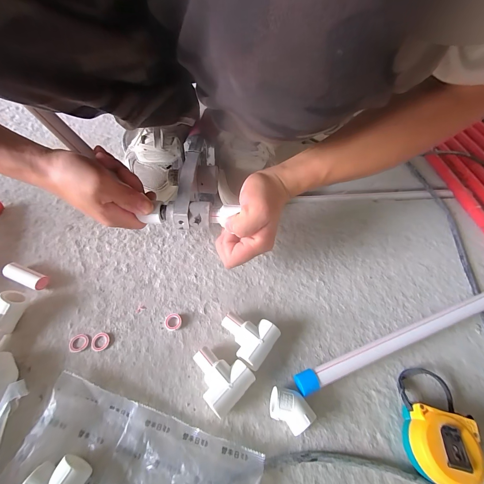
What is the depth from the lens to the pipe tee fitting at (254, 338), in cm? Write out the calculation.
Edge pixels: (222, 320), (270, 351)
Actual size parallel to the image plane ≈ 7.0 cm
Size in pixels = √((270 - 222)² + (351 - 320)²) = 57 px
Focal length ≈ 250 px
Distance = focal length × actual size / size in pixels = 250 × 7.0 / 57 = 30.7 cm
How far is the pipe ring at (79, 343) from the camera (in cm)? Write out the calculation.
Edge pixels: (68, 343), (89, 343)
Actual size parallel to the image plane ≈ 2.5 cm
Size in pixels = 89 - 68 = 21 px
Distance = focal length × actual size / size in pixels = 250 × 2.5 / 21 = 29.8 cm
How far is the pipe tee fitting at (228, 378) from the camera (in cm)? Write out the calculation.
Edge pixels: (195, 353), (240, 398)
Actual size parallel to the image plane ≈ 7.2 cm
Size in pixels = √((240 - 195)² + (398 - 353)²) = 64 px
Distance = focal length × actual size / size in pixels = 250 × 7.2 / 64 = 28.1 cm
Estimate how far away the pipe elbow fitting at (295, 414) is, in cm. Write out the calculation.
Edge pixels: (272, 389), (313, 422)
Actual size parallel to the image plane ≈ 5.7 cm
Size in pixels = √((313 - 272)² + (422 - 389)²) = 53 px
Distance = focal length × actual size / size in pixels = 250 × 5.7 / 53 = 26.9 cm
